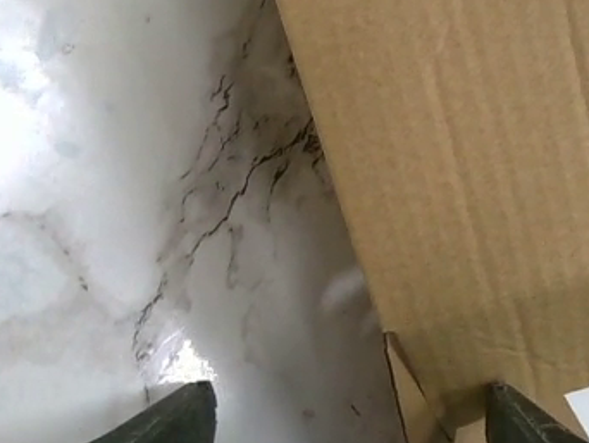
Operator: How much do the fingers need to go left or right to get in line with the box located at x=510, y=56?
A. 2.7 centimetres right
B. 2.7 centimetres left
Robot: A. 2.7 centimetres right
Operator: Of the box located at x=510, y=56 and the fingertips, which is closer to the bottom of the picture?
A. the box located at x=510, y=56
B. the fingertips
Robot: B. the fingertips
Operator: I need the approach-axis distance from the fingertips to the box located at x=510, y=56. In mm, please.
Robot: 15 millimetres
